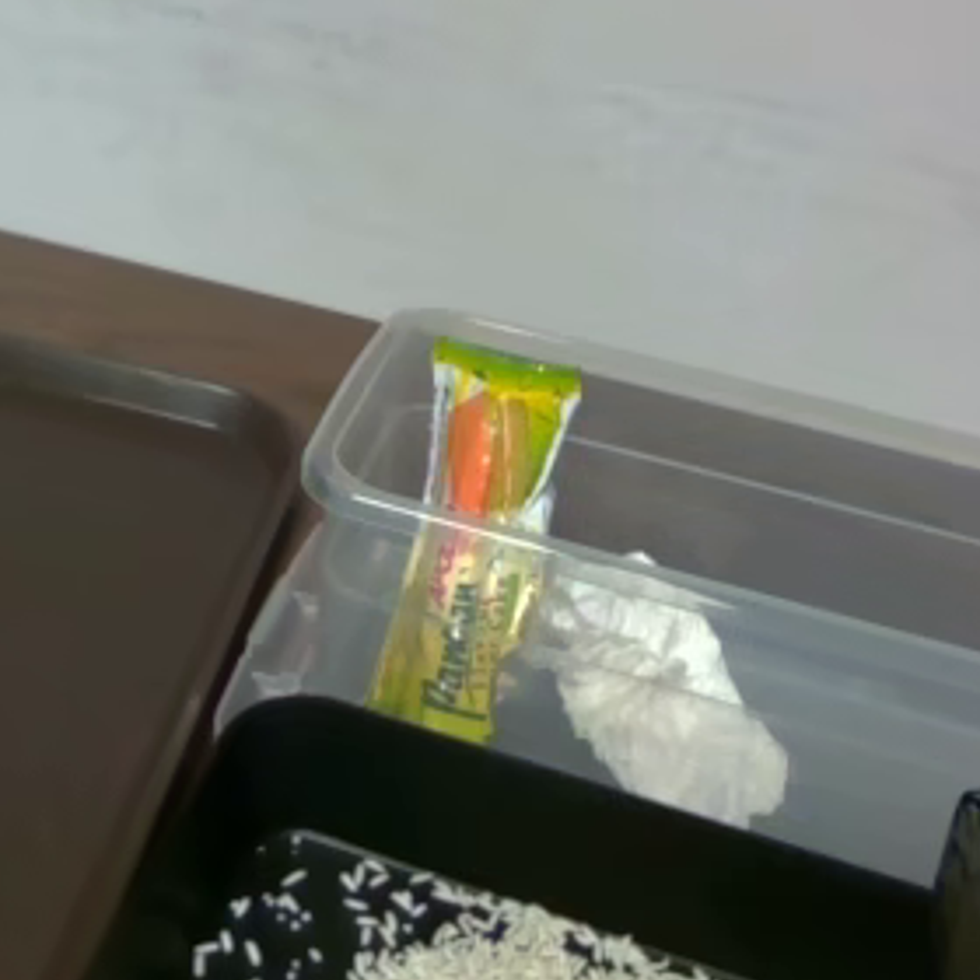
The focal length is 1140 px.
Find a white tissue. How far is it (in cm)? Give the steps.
Location: (656, 705)
Opposite edges: (585, 738), (723, 655)
Size in the image = sqrt((723 - 585)^2 + (738 - 655)^2) = 161 px
True size ≈ 4.6 cm
Depth = focal length * true size / size in the image = 1140 * 4.6 / 161 = 32.6 cm
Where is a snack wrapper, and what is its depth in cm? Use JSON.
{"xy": [509, 397], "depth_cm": 35.0}
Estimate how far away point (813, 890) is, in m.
0.273
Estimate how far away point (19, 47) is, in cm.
59.2
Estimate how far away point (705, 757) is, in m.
0.327
